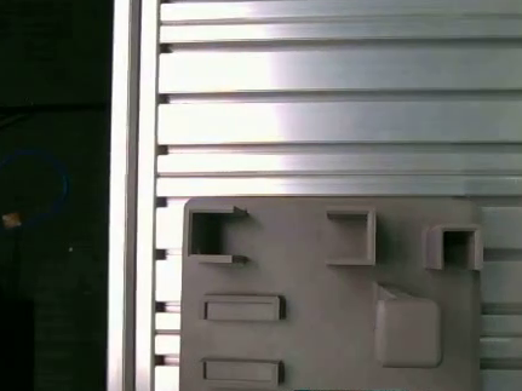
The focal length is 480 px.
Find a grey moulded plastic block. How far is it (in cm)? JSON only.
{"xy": [302, 262], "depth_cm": 35.3}
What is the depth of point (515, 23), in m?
0.36
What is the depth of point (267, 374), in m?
0.34
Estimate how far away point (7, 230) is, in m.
1.25
